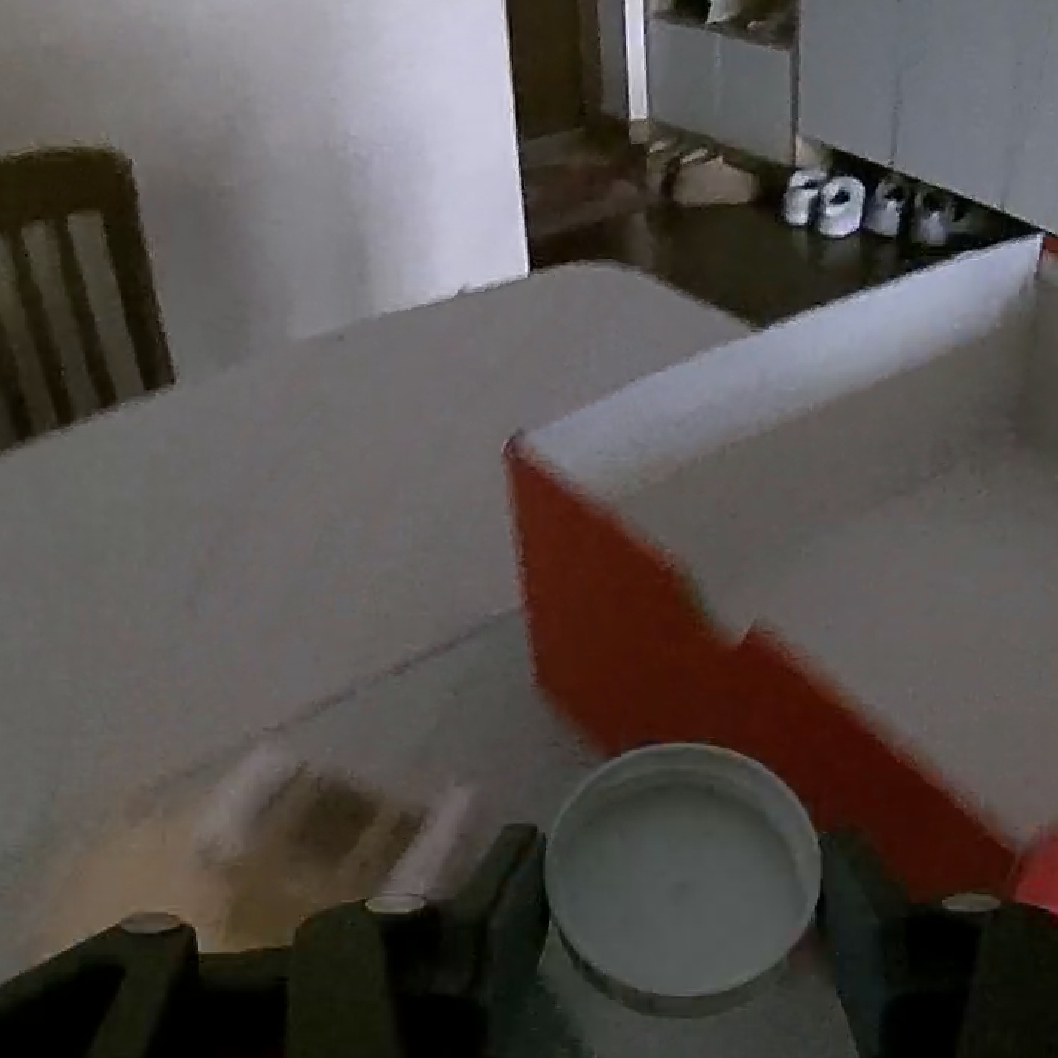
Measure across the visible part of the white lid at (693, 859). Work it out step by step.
True span ≈ 3.3 cm
Edge pixels: (595, 980), (766, 770)
Span in the image = √((766 - 595)² + (980 - 770)²) = 271 px
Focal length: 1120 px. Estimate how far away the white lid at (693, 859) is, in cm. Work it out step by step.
Distance = focal length · true span / span in the image = 1120 · 3.3 / 271 = 13.6 cm
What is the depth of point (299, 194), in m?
1.218
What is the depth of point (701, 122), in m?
2.920
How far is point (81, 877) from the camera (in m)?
0.305
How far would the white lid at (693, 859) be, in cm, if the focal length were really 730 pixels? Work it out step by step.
Distance = focal length · true span / span in the image = 730 · 3.3 / 271 = 8.9 cm
